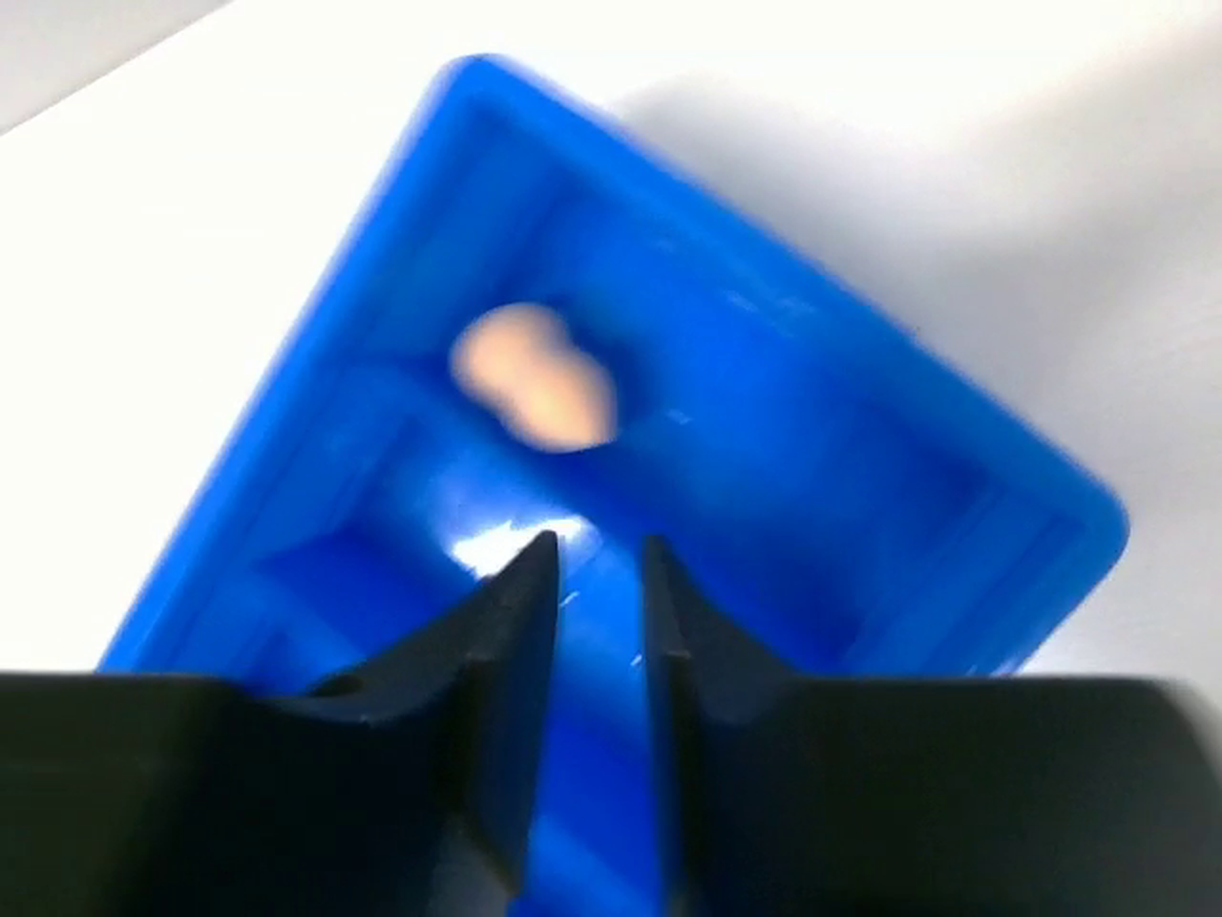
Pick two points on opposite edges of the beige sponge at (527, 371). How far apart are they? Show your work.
Physical size ≈ 5.9 cm
Endpoints: (475, 319), (600, 444)
Size in pixels = √((600 - 475)² + (444 - 319)²) = 177 px
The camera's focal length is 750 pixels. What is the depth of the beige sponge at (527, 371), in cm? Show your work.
Depth = focal length × physical size / size in pixels = 750 × 5.9 / 177 = 25.0 cm
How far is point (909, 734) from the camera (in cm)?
3.2
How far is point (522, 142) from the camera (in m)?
0.22
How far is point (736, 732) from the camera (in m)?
0.04
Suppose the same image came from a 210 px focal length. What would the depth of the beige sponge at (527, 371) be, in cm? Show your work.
Depth = focal length × physical size / size in pixels = 210 × 5.9 / 177 = 7.0 cm
